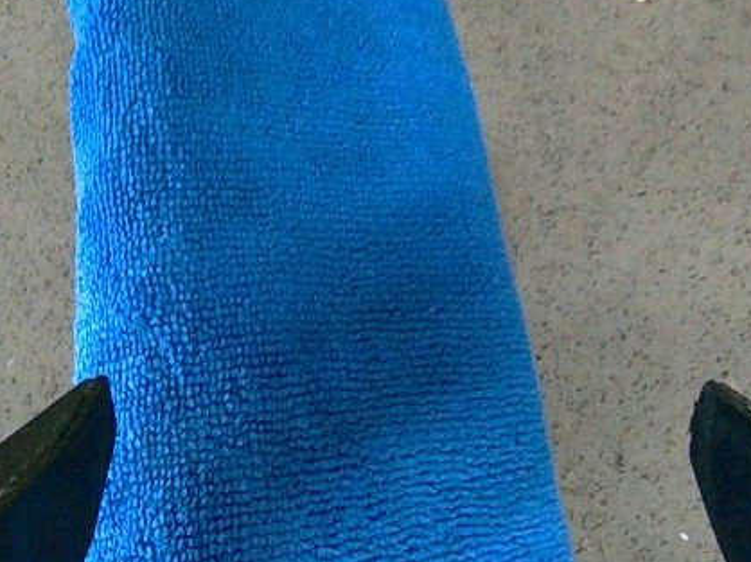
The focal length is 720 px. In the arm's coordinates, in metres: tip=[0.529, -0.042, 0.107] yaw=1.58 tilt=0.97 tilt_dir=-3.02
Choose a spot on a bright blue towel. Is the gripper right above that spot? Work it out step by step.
Bright blue towel: at (331, 503)
Going straight down, the gripper lands at: (405, 467)
Offset right in the image ≈ -0.014 m
Offset up in the image ≈ -0.008 m
Image right, in the arm's axes = (cos(yaw), sin(yaw)) = (cos(1.58), sin(1.58)) = (-0.009, 1.000)
Image up, in the arm's axes = (-sin(yaw), cos(yaw)) = (-1.000, -0.009)
Move = offset right · image right + offset up · image up = -0.014 · (-0.009, 1.000) + (-0.008) · (-1.000, -0.009) = (0.008, -0.014) m
New position = tip + move = (0.529, -0.042) + (0.008, -0.014) = (0.537, -0.056) m
Distance to move = √(0.008² + (-0.014)²) = 0.016 m
Lined up (within 0.02 m)? 0.016 < 0.02, so yes
